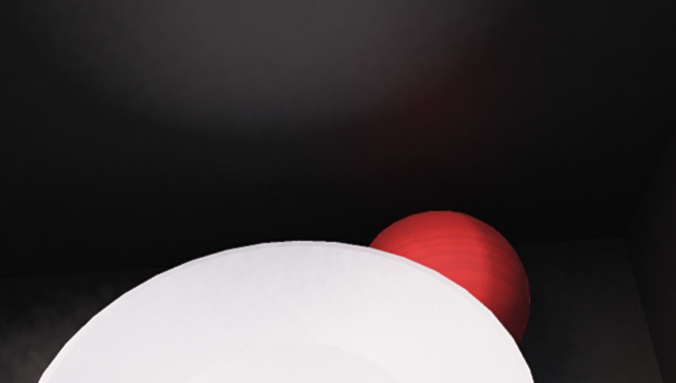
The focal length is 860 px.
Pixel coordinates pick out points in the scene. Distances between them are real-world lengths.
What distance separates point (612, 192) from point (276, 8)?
0.190 meters

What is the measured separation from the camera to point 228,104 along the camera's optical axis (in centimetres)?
32.4

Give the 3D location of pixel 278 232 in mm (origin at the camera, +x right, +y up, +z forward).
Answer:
(-28, -19, 404)

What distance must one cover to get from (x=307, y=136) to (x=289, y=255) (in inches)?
1.89

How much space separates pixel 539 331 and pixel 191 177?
0.175 m

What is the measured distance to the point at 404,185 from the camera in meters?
0.377

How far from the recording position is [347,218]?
0.397 meters

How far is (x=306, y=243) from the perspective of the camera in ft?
1.131

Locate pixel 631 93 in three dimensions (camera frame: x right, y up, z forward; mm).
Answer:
(114, 38, 331)

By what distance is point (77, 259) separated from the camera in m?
0.415

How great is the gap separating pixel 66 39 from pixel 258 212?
128 millimetres

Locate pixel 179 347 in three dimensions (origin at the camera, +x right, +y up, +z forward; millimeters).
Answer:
(-59, -58, 322)

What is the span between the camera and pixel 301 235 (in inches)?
16.05

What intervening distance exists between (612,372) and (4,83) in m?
0.283

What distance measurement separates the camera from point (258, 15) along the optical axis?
286mm

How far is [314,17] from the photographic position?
0.945 feet

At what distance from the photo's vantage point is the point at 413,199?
15.21 inches
